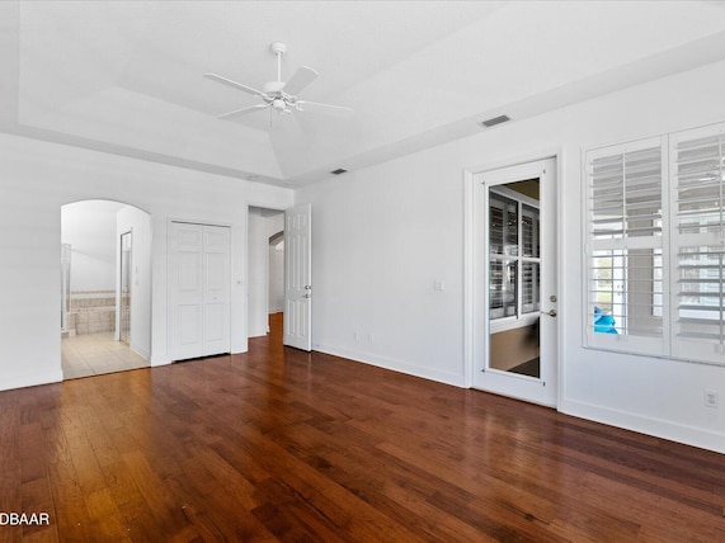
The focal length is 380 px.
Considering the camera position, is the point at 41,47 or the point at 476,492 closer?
the point at 476,492

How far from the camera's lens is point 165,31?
10.6 feet

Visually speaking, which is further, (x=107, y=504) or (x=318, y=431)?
(x=318, y=431)

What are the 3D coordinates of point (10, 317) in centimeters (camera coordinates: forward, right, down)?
(423, -403, 53)

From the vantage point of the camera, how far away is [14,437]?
2996 mm

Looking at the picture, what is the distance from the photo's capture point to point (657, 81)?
3.16 meters

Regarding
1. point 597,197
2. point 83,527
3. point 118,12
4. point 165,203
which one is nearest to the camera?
point 83,527

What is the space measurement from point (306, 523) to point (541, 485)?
1465 millimetres

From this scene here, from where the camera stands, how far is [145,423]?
3287mm

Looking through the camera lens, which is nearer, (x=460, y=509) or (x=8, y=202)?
(x=460, y=509)

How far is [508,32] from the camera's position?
3.08 meters

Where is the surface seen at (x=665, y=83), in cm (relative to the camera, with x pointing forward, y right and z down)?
(313, 246, -153)

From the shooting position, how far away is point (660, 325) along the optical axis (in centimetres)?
315

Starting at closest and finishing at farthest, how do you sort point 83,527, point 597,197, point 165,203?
point 83,527 → point 597,197 → point 165,203

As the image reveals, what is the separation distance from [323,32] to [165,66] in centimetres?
171

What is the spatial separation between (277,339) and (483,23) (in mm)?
6163

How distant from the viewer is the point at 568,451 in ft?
9.39

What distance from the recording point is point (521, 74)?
333 centimetres

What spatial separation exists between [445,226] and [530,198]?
3.24 feet

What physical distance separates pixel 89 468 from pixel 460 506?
2430 mm

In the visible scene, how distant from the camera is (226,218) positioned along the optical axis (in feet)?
19.8

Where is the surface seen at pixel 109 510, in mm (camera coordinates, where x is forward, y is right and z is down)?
(2076, -1412, 1335)

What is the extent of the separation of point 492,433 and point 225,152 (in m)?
4.84
